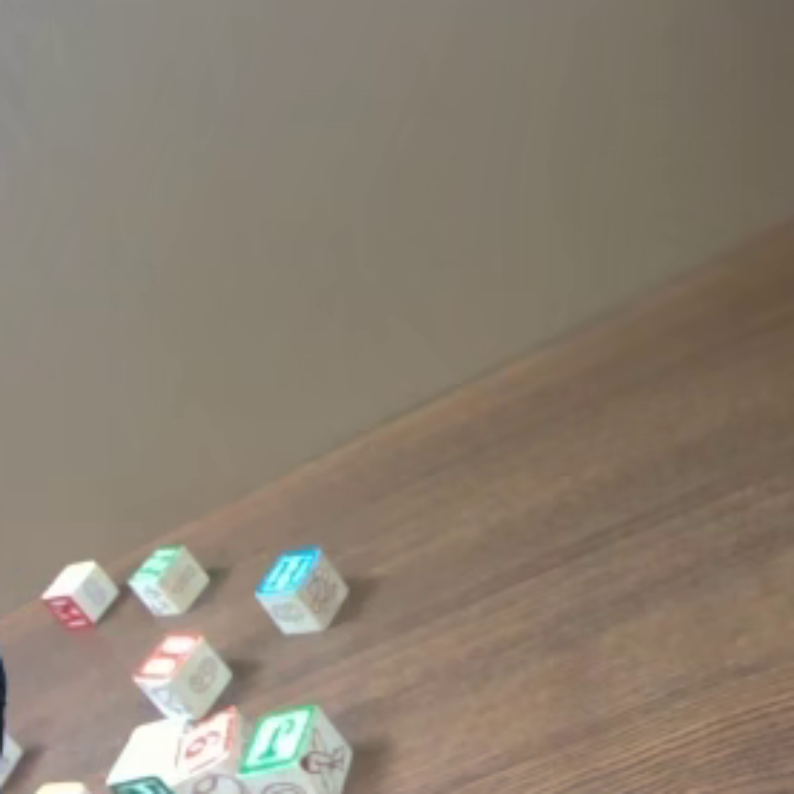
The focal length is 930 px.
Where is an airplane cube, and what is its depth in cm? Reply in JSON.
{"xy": [299, 591], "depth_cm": 46.6}
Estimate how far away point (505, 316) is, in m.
0.634
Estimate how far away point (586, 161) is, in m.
0.596
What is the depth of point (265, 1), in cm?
54.9
